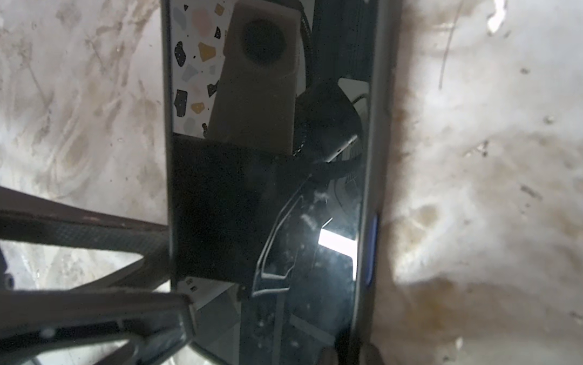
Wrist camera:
Q1. Let me check the distance from the blue side button seen at (372, 248) to the spot at (547, 318).
A1. 4.2 cm

Q2. how much behind the blue side button seen at (372, 248) is the spot at (101, 221)
A2. 3.7 cm

Q3. Depth reading at the spot at (500, 11)?
A3. 6.7 cm

Q4. What's nearer the camera in this picture, the spot at (62, 19) or the spot at (510, 165)?
A4. the spot at (510, 165)

Q5. Report the depth value at the spot at (547, 318).
A5. 7.2 cm

Q6. Checking: how far is the spot at (540, 253) from my camera right now?
A6. 7.0 cm

Q7. how far the spot at (500, 11) from the spot at (101, 221)
A7. 12.9 cm

